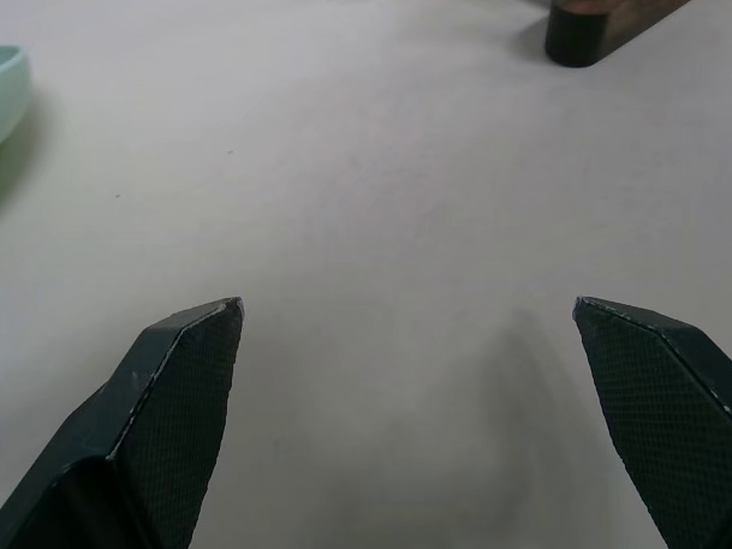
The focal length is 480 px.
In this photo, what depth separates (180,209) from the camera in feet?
0.511

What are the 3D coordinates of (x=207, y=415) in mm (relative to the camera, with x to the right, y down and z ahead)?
(-26, 23, 79)

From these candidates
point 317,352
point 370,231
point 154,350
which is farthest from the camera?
point 370,231

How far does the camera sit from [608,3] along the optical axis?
17.2 cm

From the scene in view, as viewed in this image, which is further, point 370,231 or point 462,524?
point 370,231

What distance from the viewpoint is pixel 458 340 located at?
0.117 meters

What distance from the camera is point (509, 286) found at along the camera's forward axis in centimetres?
12.4

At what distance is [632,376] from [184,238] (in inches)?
4.94

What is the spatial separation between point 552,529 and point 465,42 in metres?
0.175

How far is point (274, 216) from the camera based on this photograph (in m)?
0.149

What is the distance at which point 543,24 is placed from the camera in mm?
192

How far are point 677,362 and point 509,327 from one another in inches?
1.90

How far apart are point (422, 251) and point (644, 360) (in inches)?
2.67

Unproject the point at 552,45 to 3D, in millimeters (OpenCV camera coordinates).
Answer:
(71, -87, 178)

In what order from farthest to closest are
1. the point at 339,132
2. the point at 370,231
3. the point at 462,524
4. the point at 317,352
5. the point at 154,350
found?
the point at 339,132 > the point at 370,231 > the point at 317,352 > the point at 462,524 > the point at 154,350

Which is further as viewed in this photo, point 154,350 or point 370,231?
point 370,231

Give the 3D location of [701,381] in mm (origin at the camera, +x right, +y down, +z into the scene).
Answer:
(47, 15, 65)

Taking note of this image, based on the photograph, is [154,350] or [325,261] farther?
[325,261]

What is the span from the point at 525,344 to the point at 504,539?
0.141 ft

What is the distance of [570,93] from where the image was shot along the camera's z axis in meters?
0.167

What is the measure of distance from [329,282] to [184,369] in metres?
0.062

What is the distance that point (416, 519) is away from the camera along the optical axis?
9.5 cm

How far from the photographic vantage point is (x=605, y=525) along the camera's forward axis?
88 millimetres
